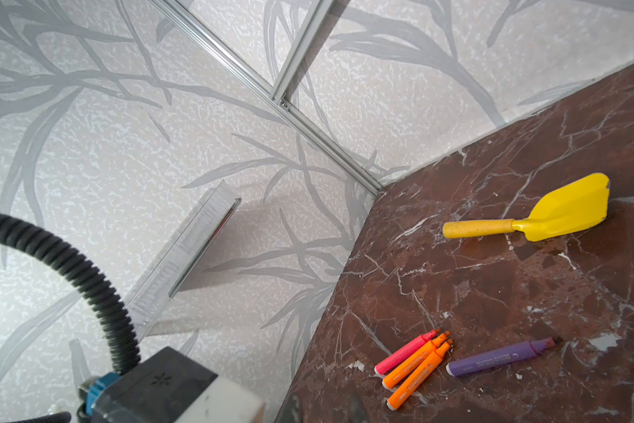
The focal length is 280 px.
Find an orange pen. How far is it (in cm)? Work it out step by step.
Location: (435, 358)
Opposite edges: (388, 408), (451, 341)
Size in the image = sqrt((451 - 388)^2 + (408 - 341)^2) = 92 px
Actual size: about 12.1 cm
Depth = focal length * actual size / size in the image = 280 * 12.1 / 92 = 36.8 cm
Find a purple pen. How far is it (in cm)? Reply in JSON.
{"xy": [521, 351], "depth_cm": 29.3}
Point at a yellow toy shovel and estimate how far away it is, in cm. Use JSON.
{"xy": [571, 210], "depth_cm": 32.4}
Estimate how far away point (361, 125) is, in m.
0.75
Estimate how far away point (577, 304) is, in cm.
28.5
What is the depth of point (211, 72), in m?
0.74
